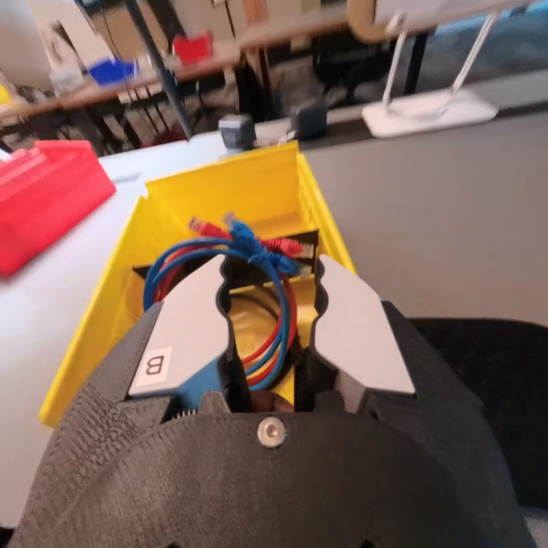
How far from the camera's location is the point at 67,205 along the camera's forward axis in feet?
1.514

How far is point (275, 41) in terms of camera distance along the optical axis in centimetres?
128.2

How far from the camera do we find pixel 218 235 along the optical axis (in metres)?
0.195

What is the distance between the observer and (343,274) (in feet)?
0.351

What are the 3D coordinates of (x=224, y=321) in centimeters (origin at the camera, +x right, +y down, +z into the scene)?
(-1.8, 1.7, 8.2)

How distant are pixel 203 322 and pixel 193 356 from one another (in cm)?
1.4

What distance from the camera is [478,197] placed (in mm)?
324

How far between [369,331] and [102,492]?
76 mm

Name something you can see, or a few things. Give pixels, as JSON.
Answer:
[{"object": "yellow plastic bin", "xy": [183, 225]}]

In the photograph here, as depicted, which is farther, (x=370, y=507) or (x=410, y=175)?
(x=410, y=175)

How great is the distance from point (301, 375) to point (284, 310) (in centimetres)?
6.6

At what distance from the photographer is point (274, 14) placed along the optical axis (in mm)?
2788

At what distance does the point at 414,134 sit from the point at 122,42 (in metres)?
1.850

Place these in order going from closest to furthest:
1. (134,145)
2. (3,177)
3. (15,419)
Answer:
(15,419) → (3,177) → (134,145)

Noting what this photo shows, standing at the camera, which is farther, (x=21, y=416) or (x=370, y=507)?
(x=21, y=416)

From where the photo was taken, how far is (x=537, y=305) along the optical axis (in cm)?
22.4

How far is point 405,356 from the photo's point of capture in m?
0.070

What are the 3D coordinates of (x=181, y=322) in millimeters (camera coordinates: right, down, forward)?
(-33, 17, 82)
